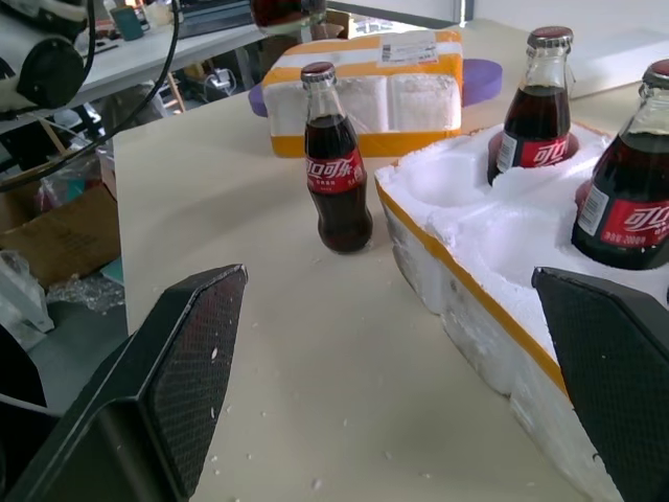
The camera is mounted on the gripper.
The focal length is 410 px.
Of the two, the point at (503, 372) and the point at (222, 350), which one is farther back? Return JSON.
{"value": "point at (503, 372)"}
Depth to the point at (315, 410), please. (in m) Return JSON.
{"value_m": 0.299}
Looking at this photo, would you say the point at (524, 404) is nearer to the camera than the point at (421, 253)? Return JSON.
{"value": true}
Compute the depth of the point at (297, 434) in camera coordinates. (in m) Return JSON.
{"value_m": 0.289}
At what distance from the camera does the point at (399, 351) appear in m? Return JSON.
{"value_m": 0.320}
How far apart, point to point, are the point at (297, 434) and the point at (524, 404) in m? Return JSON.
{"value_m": 0.150}
